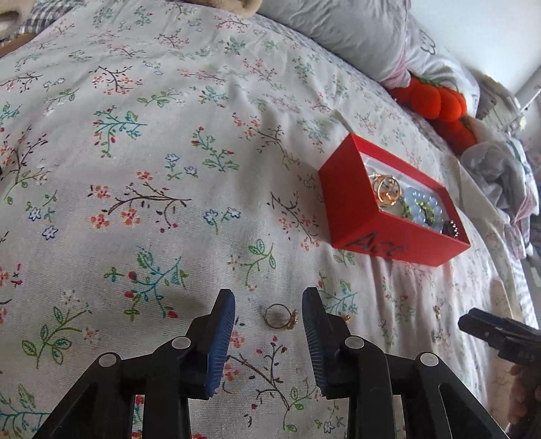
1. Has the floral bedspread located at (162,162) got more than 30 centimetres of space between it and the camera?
no
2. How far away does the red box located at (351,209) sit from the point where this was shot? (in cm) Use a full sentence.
Relative to the camera, the red box located at (351,209) sits at a depth of 19.2 centimetres.
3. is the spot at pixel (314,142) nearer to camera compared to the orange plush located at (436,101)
yes
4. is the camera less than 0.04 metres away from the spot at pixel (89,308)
no
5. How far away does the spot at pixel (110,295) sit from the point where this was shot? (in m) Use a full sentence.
In camera coordinates, the spot at pixel (110,295) has a depth of 0.100 metres.
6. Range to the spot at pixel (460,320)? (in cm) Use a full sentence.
The distance between the lens and the spot at pixel (460,320) is 19.5 centimetres.
